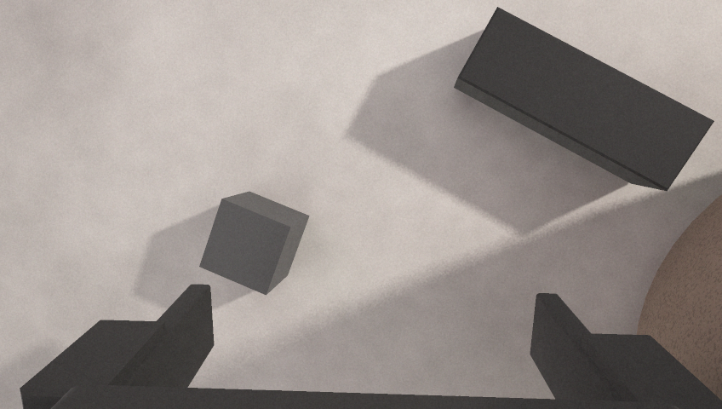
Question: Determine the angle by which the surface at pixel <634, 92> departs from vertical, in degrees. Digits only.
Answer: 90

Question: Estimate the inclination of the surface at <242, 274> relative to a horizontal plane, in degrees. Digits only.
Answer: 0

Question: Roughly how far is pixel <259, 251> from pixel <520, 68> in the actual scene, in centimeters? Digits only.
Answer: 11.8

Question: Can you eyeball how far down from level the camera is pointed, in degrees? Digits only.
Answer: 79

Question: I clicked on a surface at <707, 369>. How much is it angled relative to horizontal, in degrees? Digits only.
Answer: 81

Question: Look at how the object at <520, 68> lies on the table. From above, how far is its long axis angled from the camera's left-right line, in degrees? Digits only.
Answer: 29

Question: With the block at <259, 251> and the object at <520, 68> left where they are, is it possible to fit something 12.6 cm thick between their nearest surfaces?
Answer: no

